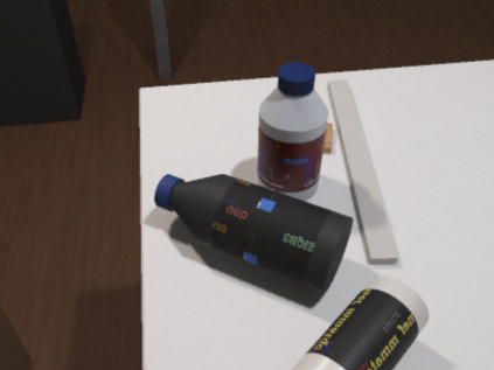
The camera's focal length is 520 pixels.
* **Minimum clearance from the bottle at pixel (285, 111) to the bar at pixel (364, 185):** 3.1 cm
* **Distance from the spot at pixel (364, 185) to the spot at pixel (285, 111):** 11.8 cm
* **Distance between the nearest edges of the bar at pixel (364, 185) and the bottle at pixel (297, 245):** 2.0 cm
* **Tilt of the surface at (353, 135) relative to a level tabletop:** 0 deg
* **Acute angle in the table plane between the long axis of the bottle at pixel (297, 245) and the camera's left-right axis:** 27 deg
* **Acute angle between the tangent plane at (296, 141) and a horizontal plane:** 90 deg
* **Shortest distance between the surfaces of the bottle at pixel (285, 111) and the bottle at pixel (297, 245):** 2.9 cm
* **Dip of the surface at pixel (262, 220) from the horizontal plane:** 31 deg
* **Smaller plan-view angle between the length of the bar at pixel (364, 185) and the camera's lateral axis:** 89 deg
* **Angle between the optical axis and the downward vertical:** 47 deg
